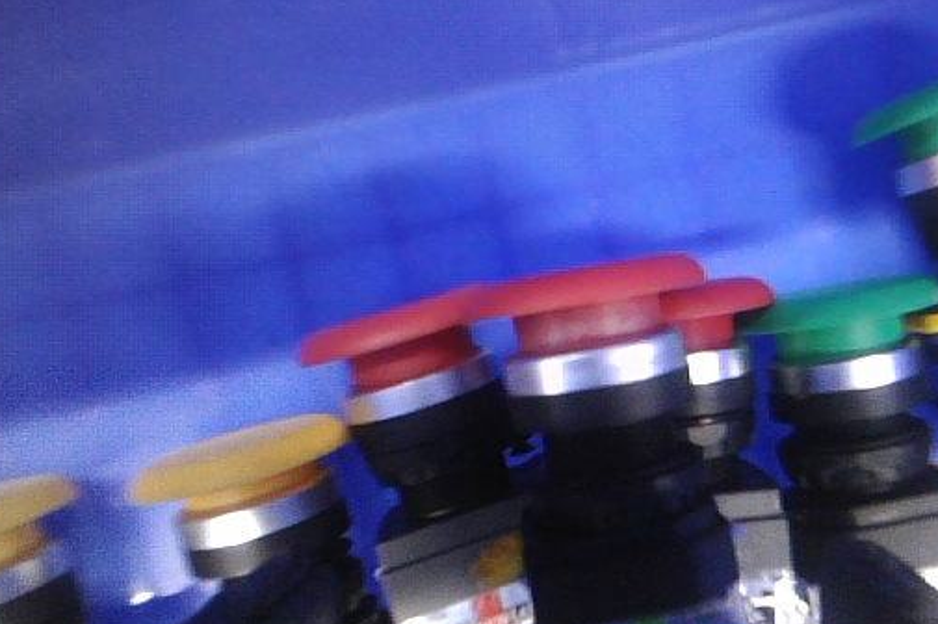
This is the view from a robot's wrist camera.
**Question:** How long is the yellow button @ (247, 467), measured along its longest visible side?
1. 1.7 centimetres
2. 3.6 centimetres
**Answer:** 2

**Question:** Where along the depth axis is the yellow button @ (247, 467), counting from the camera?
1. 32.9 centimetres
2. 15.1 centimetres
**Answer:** 2

